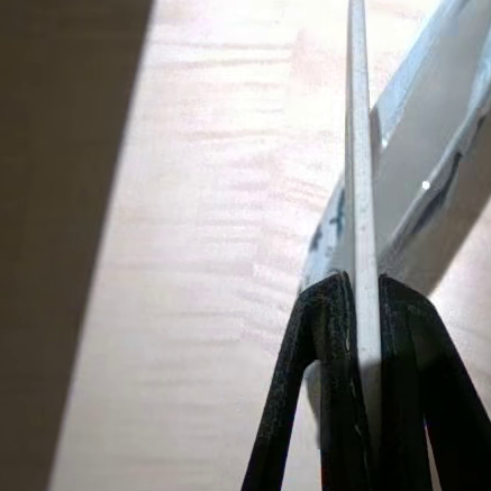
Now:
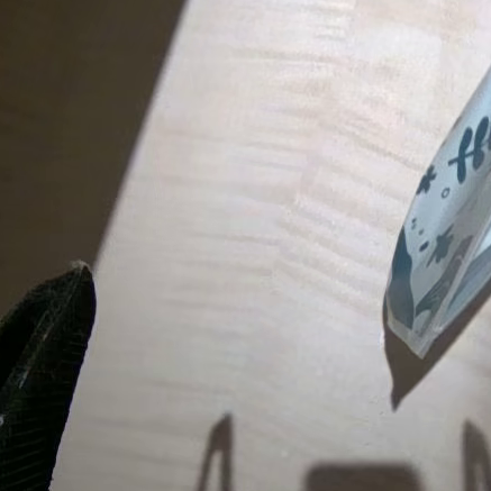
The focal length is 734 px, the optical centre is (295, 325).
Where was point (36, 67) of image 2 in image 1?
[4, 177]
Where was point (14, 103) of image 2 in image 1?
out of view
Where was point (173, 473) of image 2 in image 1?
out of view
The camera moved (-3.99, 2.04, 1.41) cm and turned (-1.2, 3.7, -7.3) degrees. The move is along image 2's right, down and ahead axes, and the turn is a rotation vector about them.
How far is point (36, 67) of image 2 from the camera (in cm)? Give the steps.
In image 1: (4, 177)
Lens distortion: small
Without the rotation = (4, 177) rotated by (1.2, -3.7, 7.3) degrees = (-31, 117)
Shift in x = -31 - 36 = -67 px
Pixels from centre = -31 - 295 = -326 px
Depth = (focal length × move right - pixels from centre × move ahead) / shift = (734 × (-3.99) - (-326) × 1.41) / (-67) = (-2928.66 - (-459.66)) / (-67) = -2469 / (-67) = 36.9 cm
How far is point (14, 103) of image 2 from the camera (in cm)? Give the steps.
In image 1: out of view, so can't triangulate
Estimated depth ≈ 36.4 cm
